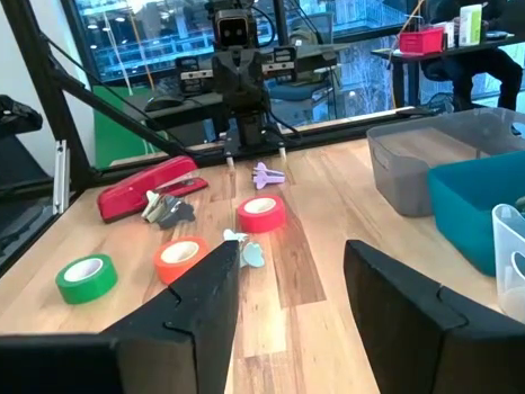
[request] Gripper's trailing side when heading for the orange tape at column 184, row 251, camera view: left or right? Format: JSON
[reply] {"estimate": "right"}
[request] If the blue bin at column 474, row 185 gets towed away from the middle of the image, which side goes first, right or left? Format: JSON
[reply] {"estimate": "right"}
